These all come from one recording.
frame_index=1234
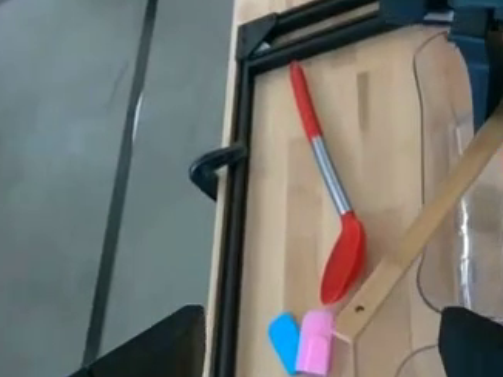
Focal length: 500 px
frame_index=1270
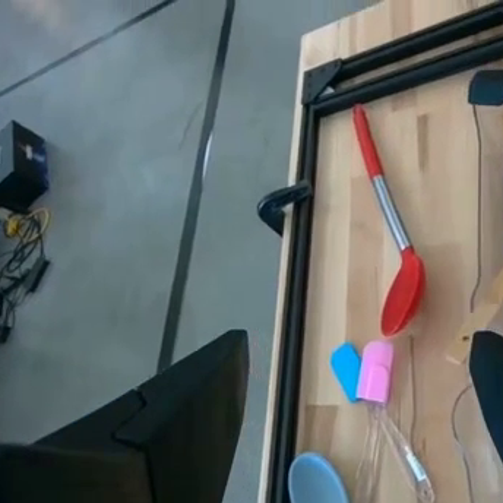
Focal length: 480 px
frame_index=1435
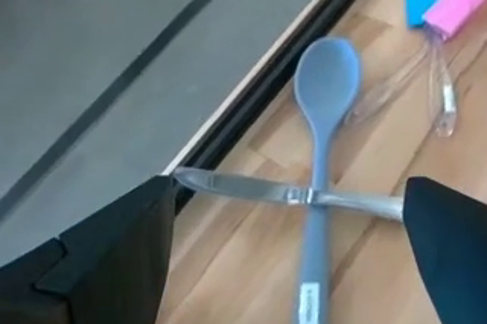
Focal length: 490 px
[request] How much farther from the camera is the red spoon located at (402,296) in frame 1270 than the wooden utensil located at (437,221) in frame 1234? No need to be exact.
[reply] 16 centimetres.
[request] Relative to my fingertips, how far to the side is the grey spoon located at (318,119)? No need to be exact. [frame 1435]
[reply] Right 5 centimetres.
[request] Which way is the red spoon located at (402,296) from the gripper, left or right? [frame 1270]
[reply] Right.
